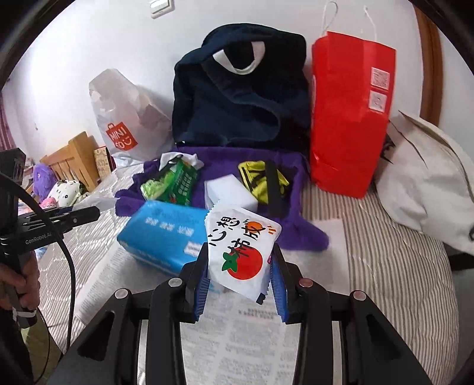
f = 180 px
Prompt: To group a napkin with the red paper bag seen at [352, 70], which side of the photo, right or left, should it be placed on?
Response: Right.

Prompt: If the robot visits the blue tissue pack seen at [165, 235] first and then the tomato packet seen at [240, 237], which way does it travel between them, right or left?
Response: Right.

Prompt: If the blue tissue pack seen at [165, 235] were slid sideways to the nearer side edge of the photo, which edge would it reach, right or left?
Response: Left.

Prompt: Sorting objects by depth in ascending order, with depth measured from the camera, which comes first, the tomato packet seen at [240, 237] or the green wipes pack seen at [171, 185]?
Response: The tomato packet.

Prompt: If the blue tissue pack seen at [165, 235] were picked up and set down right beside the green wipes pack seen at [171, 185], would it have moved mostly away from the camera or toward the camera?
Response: Away from the camera.

